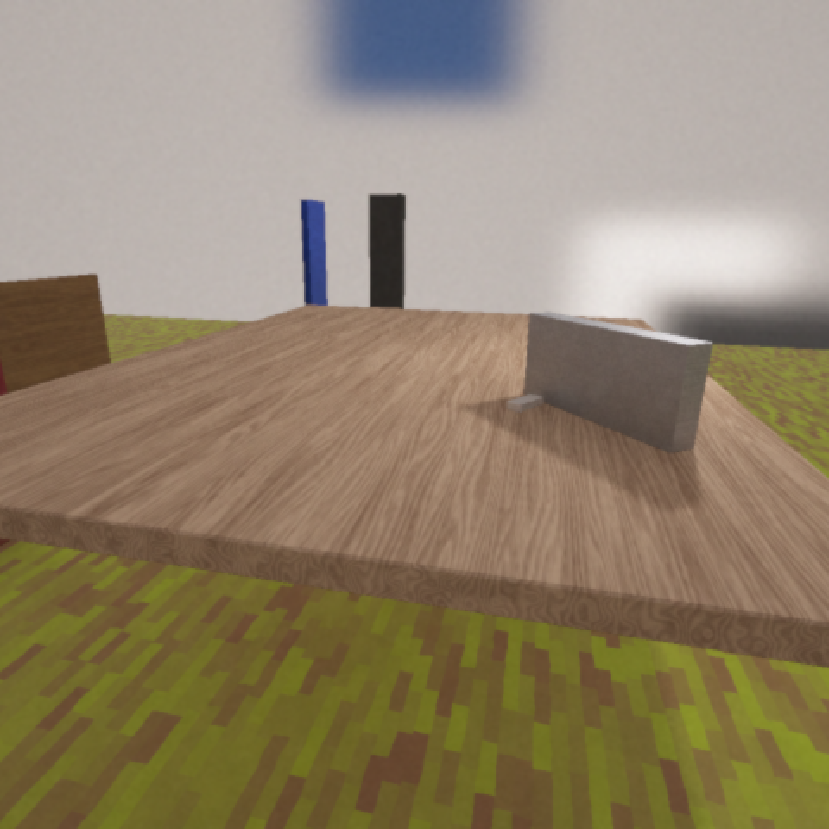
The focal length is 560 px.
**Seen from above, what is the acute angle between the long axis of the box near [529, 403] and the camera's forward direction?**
43°

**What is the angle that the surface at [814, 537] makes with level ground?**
0°

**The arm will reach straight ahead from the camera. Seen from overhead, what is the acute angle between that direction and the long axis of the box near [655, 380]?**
27°

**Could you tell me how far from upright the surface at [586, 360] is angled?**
0°

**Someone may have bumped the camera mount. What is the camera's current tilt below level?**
18°

